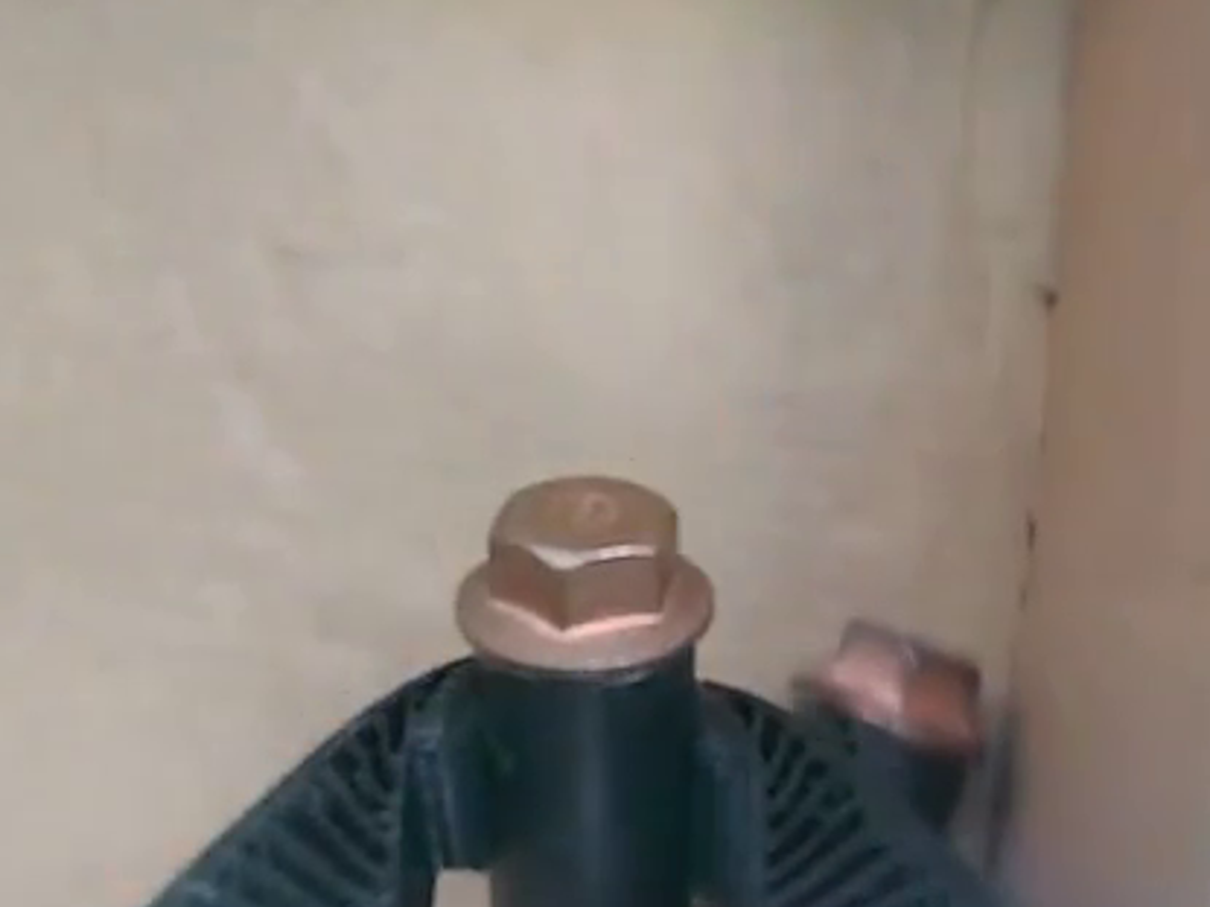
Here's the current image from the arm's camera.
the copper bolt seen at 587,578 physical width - 2.0 centimeters
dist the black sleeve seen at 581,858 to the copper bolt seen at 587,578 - 2.6 centimeters
